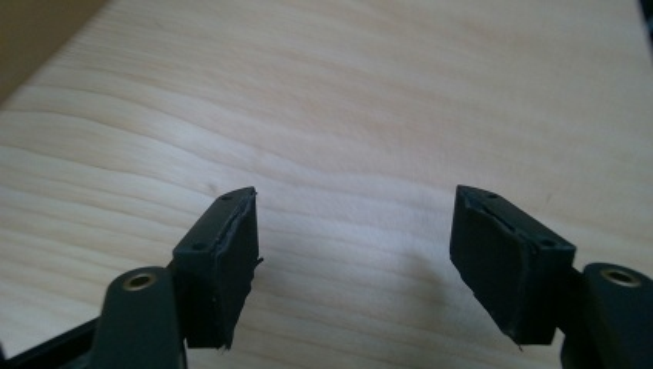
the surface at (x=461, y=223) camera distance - 8.7 cm
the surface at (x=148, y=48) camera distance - 15.6 cm
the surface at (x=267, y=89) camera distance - 14.8 cm
